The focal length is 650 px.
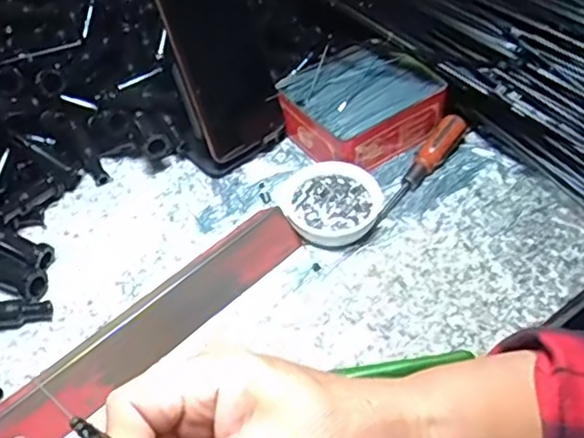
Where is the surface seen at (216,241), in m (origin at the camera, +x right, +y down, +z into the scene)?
(-0.061, 0.018, 0.513)

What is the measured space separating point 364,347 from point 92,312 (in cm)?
19.9

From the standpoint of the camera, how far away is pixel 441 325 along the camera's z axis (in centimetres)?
45.6

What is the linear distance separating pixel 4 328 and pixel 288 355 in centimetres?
20.8

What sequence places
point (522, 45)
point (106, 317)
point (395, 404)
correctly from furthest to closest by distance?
point (522, 45)
point (106, 317)
point (395, 404)

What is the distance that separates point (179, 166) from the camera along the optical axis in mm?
570

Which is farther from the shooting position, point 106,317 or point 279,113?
point 279,113

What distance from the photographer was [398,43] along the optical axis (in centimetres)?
57.0

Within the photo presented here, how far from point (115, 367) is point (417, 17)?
1.244 feet

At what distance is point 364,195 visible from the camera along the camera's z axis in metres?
0.514

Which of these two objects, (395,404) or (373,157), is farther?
(373,157)

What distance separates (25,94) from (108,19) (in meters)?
0.112

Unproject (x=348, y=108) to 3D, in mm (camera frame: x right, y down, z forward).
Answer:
(48, -95, 554)

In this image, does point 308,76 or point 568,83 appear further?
point 308,76

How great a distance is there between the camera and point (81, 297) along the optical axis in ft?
1.570

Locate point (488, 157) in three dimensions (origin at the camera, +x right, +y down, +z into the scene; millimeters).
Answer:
(166, -53, 560)

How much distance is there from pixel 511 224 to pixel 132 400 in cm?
36.7

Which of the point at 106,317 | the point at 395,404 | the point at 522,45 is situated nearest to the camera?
the point at 395,404

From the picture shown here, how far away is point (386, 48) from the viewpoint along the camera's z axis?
588 millimetres

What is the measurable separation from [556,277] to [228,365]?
12.61 inches

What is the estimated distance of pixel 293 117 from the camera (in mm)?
556

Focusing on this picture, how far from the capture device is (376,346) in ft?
1.463

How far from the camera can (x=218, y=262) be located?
1.565 feet
